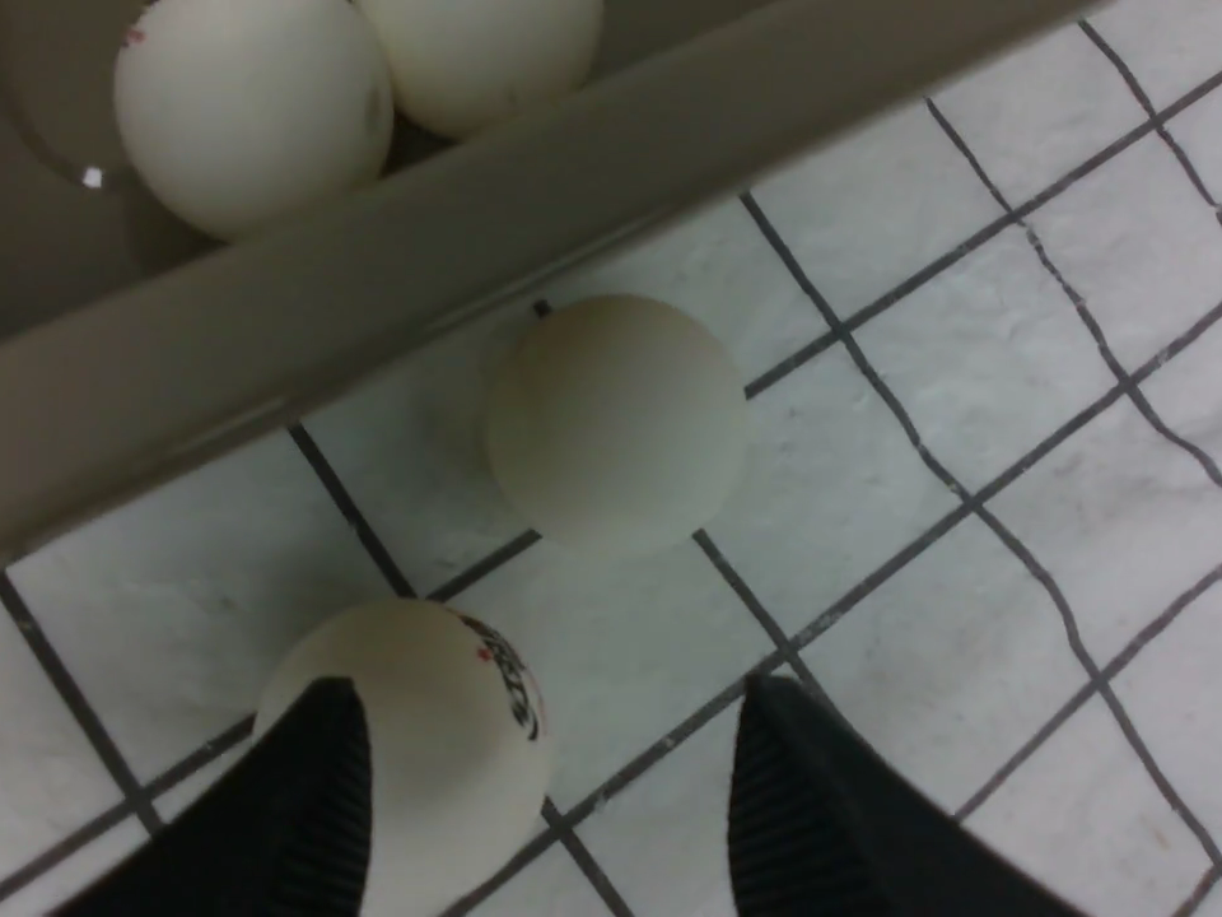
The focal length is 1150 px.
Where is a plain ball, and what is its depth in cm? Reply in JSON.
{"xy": [620, 405], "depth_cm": 16.5}
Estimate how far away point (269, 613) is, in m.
0.17
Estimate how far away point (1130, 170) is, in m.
0.24
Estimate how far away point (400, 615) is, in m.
0.15
